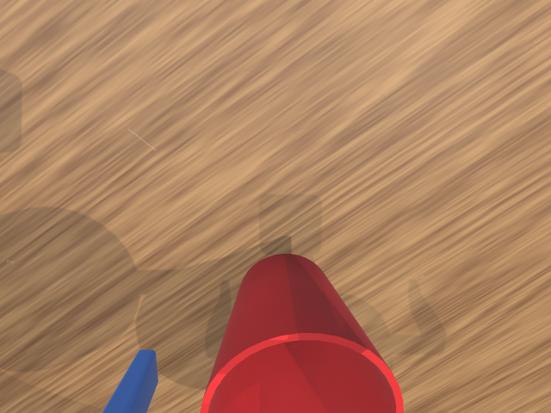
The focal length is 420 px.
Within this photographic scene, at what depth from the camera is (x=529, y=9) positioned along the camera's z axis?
0.722 ft

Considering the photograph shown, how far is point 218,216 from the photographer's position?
24.5 cm

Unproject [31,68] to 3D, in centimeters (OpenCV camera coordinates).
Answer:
(-12.5, -7.1, 21.6)

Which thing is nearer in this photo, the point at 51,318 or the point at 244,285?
the point at 244,285

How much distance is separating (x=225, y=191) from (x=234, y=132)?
1.33 inches

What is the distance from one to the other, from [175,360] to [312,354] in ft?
0.299

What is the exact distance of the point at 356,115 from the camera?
232mm

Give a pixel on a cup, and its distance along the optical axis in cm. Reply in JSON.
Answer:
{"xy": [300, 366], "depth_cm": 24.1}

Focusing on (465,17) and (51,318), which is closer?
(465,17)

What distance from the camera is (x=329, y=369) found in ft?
0.751

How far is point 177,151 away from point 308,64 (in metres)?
0.085

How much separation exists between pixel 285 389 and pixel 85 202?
15.2cm

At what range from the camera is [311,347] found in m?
0.251

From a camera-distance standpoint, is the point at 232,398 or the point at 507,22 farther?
the point at 507,22

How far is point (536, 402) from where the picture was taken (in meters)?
0.298

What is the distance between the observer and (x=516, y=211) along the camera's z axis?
254 mm

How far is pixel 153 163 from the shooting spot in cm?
23.4

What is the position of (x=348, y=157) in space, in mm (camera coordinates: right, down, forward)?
(41, -28, 239)
